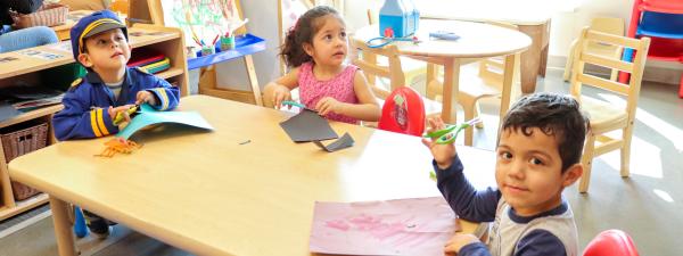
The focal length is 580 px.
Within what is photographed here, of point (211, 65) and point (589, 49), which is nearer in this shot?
point (211, 65)

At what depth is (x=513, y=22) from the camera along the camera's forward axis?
4.04 meters

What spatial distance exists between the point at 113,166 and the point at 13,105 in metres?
1.23

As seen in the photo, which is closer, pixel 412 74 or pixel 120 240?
pixel 120 240

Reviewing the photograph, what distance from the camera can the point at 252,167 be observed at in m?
1.34

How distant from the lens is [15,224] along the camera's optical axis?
7.76 ft

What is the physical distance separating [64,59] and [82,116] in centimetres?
92

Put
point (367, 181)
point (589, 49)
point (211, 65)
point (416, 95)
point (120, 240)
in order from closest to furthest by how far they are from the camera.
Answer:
point (367, 181), point (416, 95), point (120, 240), point (211, 65), point (589, 49)

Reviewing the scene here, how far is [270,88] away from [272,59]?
1.81 meters

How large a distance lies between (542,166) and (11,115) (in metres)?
2.05

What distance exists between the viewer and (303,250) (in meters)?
0.99

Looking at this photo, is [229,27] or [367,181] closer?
[367,181]

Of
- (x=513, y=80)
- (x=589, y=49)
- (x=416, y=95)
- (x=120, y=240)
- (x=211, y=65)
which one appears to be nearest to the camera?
(x=416, y=95)

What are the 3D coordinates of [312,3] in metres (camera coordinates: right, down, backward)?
(-0.19, -0.80, -3.78)

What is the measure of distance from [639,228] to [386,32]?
1.40 meters

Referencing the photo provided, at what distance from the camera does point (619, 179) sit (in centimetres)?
271

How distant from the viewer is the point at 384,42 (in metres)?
2.77

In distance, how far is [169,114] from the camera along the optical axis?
163cm

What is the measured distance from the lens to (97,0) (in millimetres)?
4848

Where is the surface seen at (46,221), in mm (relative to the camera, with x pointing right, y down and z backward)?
(-1210, 382, -2385)

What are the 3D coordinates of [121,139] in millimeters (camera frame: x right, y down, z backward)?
(-562, 29, -1484)

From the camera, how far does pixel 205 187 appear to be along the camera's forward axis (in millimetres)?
1244

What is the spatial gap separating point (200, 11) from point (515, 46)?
178cm
